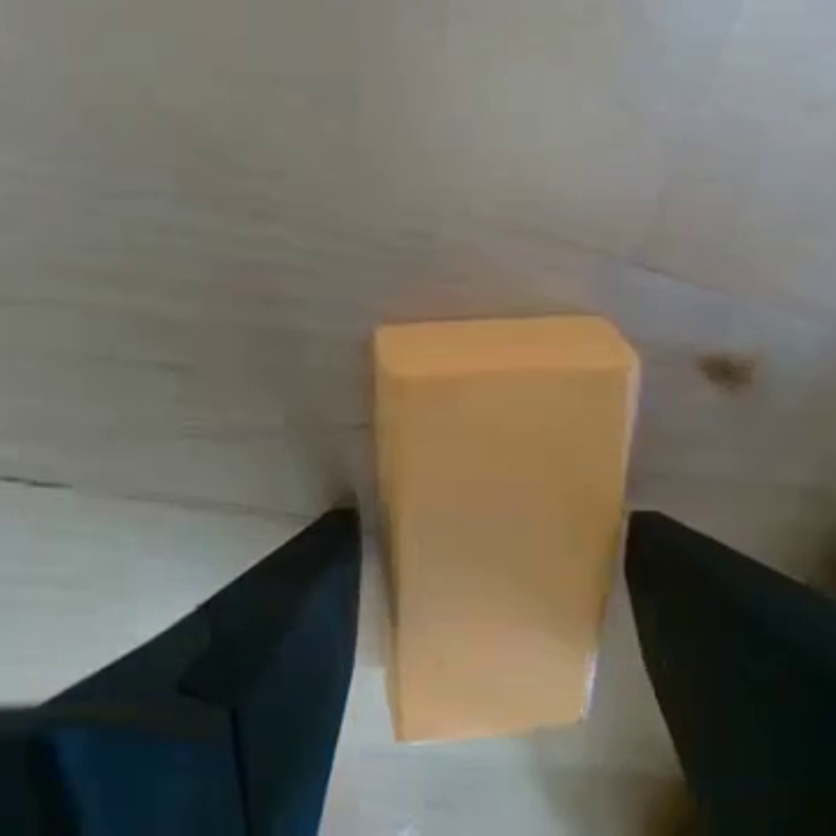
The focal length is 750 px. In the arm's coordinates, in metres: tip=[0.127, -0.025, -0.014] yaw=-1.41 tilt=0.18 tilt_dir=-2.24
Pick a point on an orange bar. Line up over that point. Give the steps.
Orange bar: pixel (500, 523)
Going straight down, the gripper lands at: (503, 543)
Offset right in the picture ≈ -0.003 m
Offset up in the picture ≈ 0.013 m
Picture right, in the arm's axes = (cos(yaw), sin(yaw)) = (cos(-1.41), sin(-1.41)) = (0.160, -0.987)
Picture up, in the arm's axes = (-sin(yaw), cos(yaw)) = (0.987, 0.160)
Move = offset right × picture right + offset up × picture up = -0.003 × (0.160, -0.987) + 0.013 × (0.987, 0.160) = (0.012, 0.005) m
New position = tip + move = (0.127, -0.025) + (0.012, 0.005) = (0.139, -0.020) m
Distance to move = √(0.012² + 0.005²) = 0.013 m
Lined up before moving (within 0.02 m)? 0.013 < 0.02, so yes
